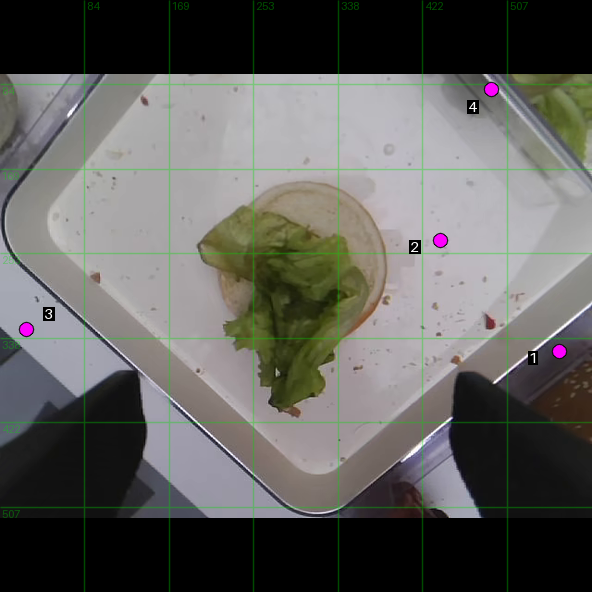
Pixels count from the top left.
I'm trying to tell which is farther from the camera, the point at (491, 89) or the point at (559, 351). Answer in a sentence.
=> In terms of distance to the camera, between the point at (491, 89) and the point at (559, 351) the larger belongs to the point at (559, 351).
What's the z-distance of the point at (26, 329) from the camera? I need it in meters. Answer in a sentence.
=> Seen from the camera, the point at (26, 329) lies at a depth of 0.281 m.
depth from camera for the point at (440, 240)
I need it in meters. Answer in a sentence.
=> From the lens, the point at (440, 240) is about 0.249 m away.
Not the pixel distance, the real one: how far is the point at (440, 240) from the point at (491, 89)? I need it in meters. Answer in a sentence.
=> From the point at (440, 240) to the point at (491, 89) it is 0.081 m.
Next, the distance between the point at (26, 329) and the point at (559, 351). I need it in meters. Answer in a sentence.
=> A straight line from the point at (26, 329) to the point at (559, 351) would be 0.309 m long.
